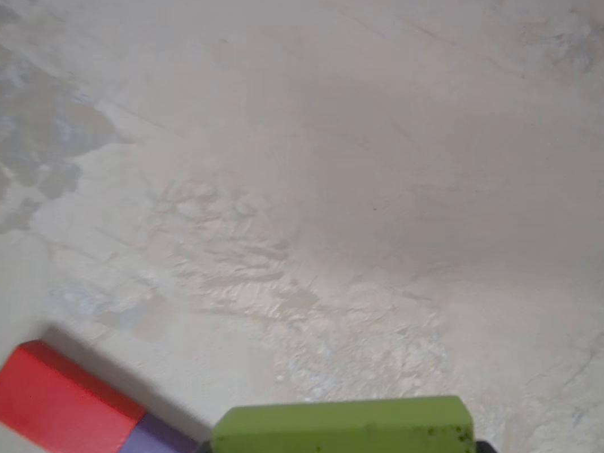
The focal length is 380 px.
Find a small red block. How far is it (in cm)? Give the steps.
Position in the image: (44, 395)
Opposite edges: (1, 369), (120, 447)
Size in pixels = sqrt((120 - 1)**2 + (447 - 369)**2) = 142 px
True size ~ 6.1 cm
Distance from the camera = focal length * true size / size in pixels = 380 * 6.1 / 142 = 16.3 cm
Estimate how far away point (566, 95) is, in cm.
23.6
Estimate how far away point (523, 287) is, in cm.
22.5
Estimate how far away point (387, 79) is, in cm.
21.9
